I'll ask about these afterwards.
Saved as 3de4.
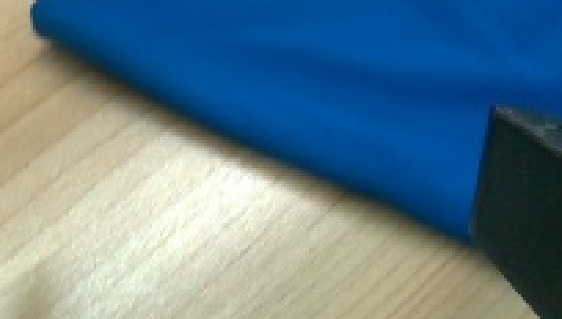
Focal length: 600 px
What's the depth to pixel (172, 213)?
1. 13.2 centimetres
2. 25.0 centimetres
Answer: 1
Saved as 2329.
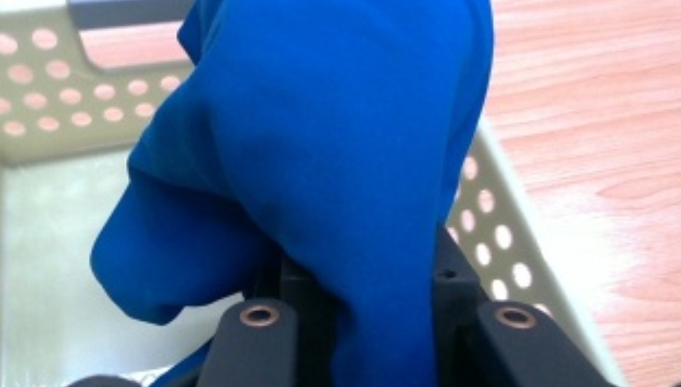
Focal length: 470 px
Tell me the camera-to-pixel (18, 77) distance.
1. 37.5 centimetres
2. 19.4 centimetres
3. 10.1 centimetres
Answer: 2
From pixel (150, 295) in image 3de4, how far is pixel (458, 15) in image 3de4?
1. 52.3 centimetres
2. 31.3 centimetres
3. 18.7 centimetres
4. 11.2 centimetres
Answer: 4
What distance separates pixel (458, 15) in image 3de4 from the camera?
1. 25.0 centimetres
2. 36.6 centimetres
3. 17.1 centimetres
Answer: 3
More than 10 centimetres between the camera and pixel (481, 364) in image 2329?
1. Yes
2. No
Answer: 2
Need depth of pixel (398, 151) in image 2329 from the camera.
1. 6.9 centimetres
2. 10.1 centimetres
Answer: 1
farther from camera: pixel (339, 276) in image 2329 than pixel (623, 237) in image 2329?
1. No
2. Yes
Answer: 1
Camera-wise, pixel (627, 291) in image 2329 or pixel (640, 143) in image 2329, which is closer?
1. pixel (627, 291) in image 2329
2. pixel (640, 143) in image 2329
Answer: 1
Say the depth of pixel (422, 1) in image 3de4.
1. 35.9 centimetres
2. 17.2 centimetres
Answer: 2
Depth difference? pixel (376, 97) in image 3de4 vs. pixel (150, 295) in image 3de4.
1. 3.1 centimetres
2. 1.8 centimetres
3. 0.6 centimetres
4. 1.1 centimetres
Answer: 1
